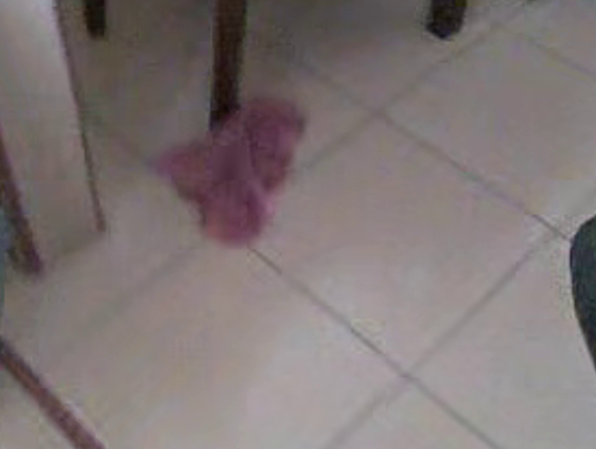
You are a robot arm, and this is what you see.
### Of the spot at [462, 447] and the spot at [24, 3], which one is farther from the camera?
spot at [462, 447]

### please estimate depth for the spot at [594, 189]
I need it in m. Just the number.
1.117

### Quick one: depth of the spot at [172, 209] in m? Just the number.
1.096

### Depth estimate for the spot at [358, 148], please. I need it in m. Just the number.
1.163

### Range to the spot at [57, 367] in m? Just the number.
0.955

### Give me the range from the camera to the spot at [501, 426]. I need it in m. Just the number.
0.924

